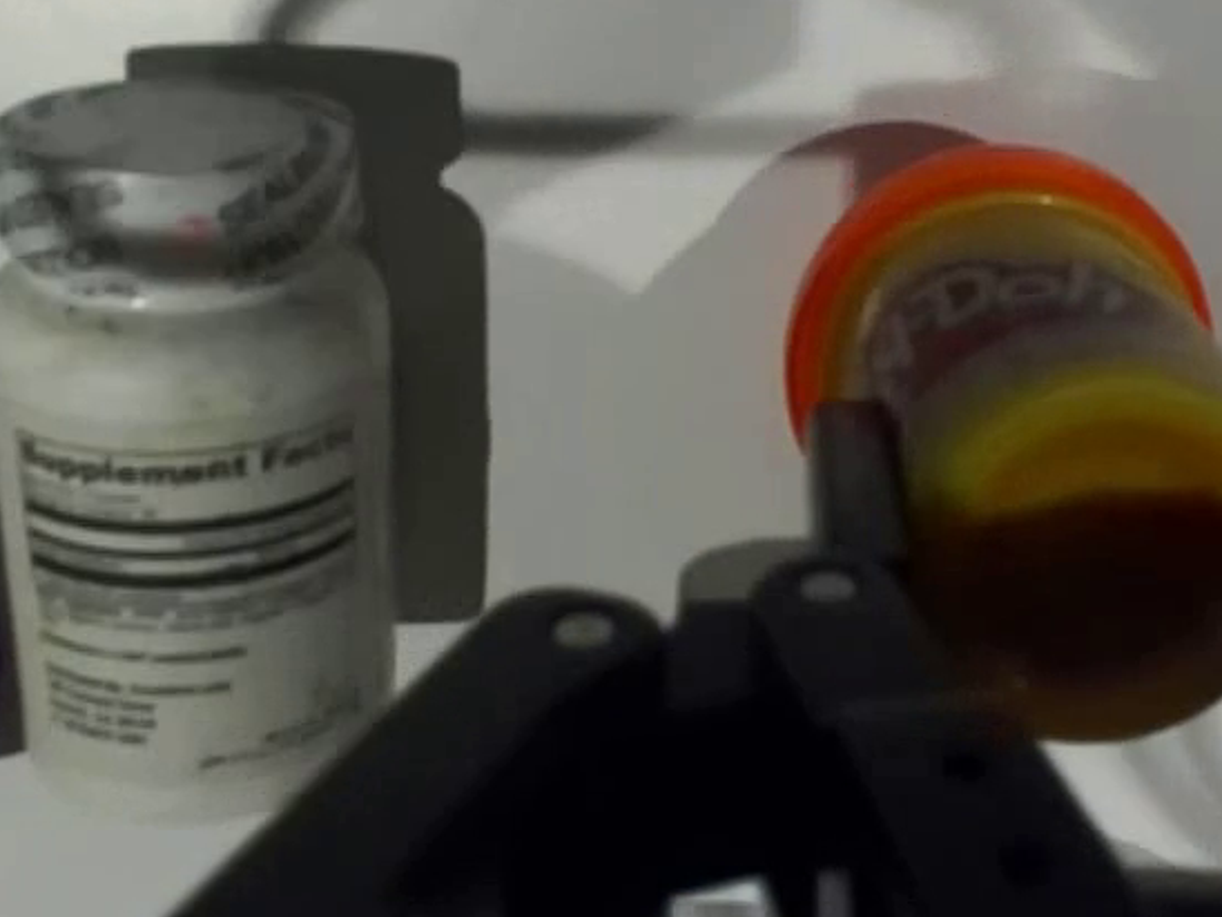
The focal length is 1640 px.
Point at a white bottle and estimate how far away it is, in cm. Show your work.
Pixel: (186, 306)
Edge pixels: (177, 80), (195, 818)
Size in the image = √((195 - 177)² + (818 - 80)²) = 738 px
Actual size ≈ 8.8 cm
Depth = focal length · actual size / size in the image = 1640 · 8.8 / 738 = 19.6 cm
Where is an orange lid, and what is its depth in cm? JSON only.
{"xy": [988, 168], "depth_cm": 19.5}
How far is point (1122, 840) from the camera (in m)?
0.265
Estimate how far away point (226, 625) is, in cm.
18.9
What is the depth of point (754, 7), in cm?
21.1
